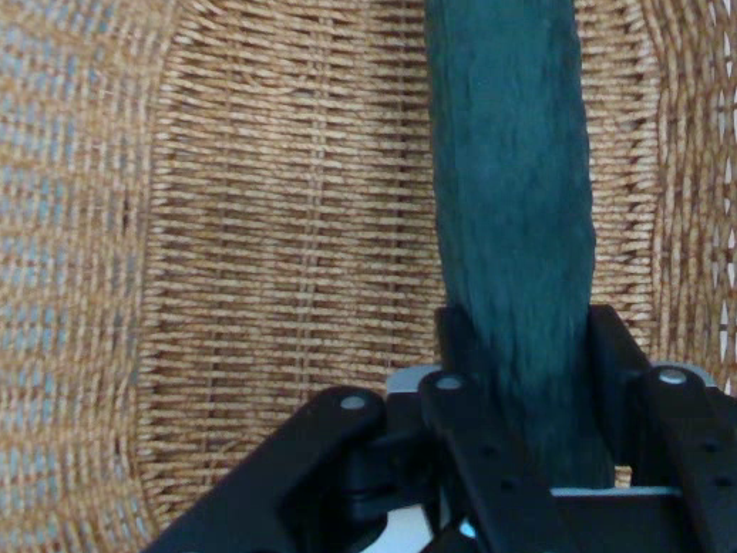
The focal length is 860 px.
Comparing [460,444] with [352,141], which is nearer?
[460,444]

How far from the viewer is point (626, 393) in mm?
157

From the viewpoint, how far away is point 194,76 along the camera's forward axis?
0.985ft

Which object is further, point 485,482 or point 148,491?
point 148,491

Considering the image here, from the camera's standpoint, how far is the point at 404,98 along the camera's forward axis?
28.7 cm

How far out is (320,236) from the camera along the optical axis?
0.954 feet

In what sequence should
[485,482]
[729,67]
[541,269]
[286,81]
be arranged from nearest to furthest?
1. [485,482]
2. [541,269]
3. [729,67]
4. [286,81]

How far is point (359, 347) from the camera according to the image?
285 mm

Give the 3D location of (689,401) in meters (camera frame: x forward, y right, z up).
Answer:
(0.137, 0.051, -0.020)

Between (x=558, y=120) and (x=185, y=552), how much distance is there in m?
0.120

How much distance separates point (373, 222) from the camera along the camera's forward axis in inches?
11.25

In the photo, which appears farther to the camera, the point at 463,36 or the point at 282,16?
the point at 282,16

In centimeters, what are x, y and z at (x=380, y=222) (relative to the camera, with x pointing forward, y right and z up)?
(28.5, 0.4, 1.8)

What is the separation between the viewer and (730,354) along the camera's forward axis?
9.59 inches

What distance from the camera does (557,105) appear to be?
0.184m

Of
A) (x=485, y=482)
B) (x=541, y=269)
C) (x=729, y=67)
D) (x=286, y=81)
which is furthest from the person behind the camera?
(x=286, y=81)

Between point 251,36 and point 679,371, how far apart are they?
0.201 metres

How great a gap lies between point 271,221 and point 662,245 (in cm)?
12.7

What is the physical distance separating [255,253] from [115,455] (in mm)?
83

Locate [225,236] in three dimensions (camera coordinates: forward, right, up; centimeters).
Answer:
(29.7, -4.9, 1.4)

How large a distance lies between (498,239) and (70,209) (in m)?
0.167

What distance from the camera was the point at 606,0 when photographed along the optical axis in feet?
0.889

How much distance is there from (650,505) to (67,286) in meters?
0.224
